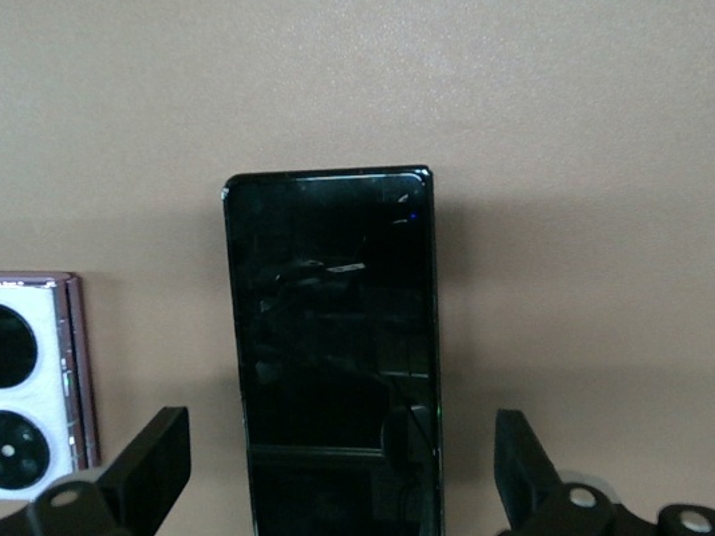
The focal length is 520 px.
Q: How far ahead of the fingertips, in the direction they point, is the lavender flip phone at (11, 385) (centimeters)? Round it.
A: approx. 2cm
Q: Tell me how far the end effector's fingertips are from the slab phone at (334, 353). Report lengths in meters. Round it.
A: approx. 0.02m
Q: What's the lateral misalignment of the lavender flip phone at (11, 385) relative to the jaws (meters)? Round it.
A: left: 0.12m
